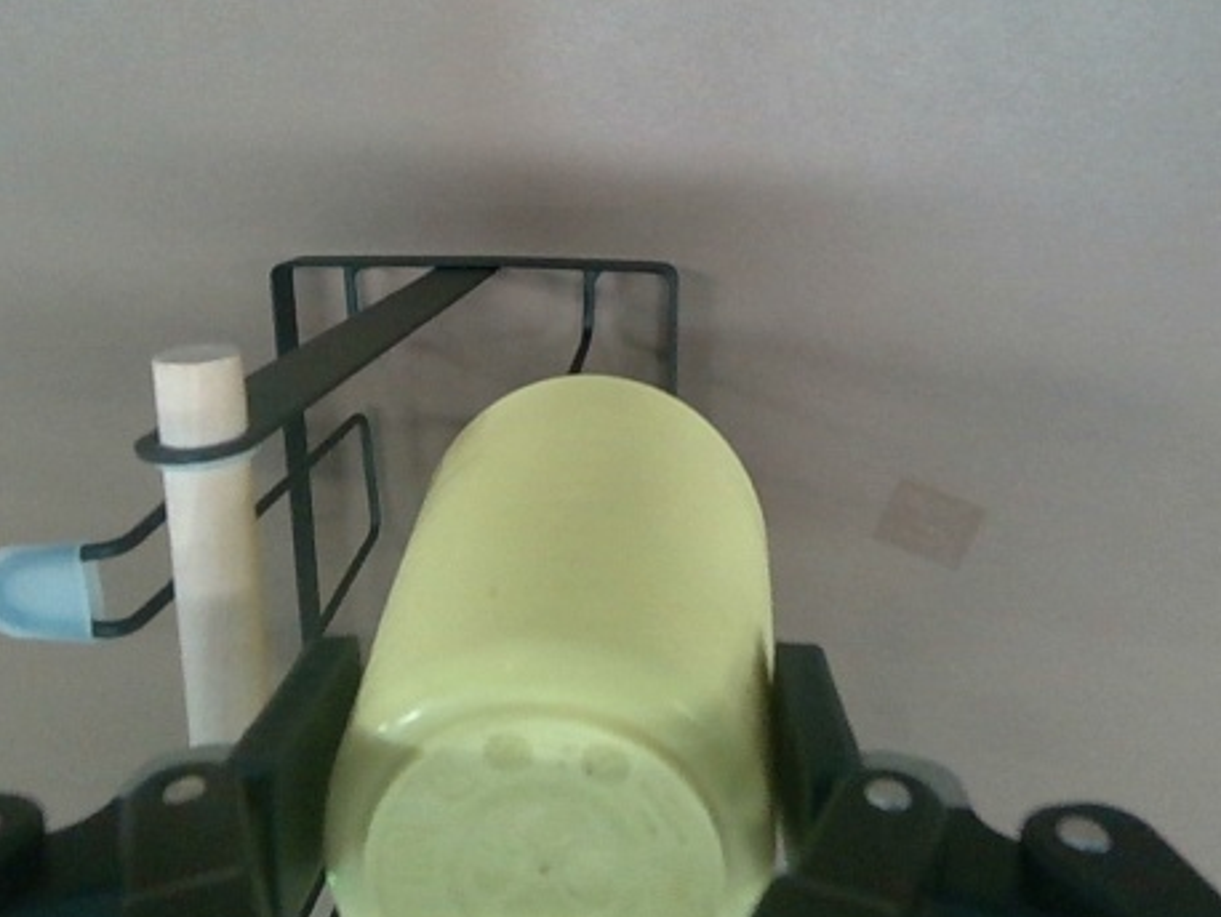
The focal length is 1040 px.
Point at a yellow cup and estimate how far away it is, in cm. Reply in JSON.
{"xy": [555, 766], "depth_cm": 11.9}
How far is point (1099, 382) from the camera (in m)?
0.318
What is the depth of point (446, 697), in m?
0.123
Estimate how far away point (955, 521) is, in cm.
33.4
